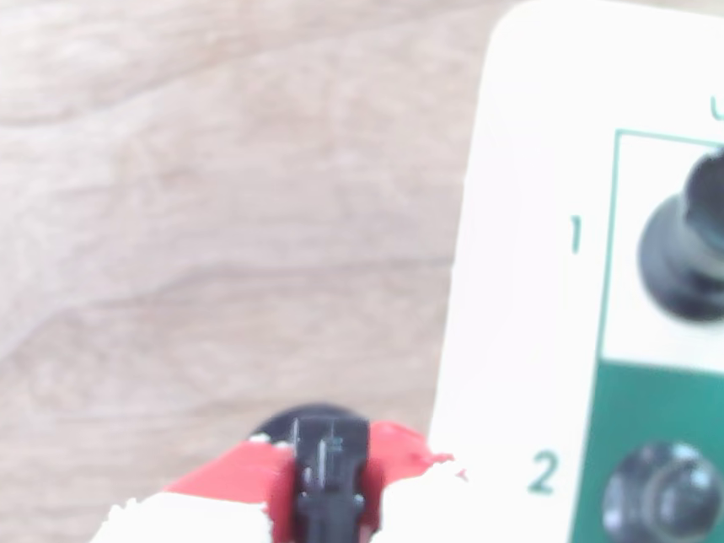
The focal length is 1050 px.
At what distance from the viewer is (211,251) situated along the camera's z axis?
0.582 feet

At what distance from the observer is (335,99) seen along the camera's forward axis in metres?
0.180

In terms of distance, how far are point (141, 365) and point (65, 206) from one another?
0.111 ft

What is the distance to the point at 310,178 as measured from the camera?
178mm

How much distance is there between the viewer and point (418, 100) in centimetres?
17.7

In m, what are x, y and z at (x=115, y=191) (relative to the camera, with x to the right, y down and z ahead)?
(-0.044, -0.014, 0.183)

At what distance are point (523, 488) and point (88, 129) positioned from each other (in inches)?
3.99

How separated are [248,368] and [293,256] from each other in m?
0.020

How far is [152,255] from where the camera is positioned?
17.9 centimetres

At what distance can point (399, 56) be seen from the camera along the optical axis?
0.180 metres

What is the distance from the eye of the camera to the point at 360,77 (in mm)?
180

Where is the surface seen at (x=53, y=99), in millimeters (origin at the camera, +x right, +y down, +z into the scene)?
(-58, -33, 190)

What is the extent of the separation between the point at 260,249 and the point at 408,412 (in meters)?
0.038

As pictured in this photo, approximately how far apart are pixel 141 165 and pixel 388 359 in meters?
0.057

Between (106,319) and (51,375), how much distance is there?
14mm

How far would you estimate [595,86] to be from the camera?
0.171 meters

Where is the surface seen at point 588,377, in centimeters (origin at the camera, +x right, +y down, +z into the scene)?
(3.6, 1.7, 16.1)

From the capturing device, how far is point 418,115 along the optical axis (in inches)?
6.96
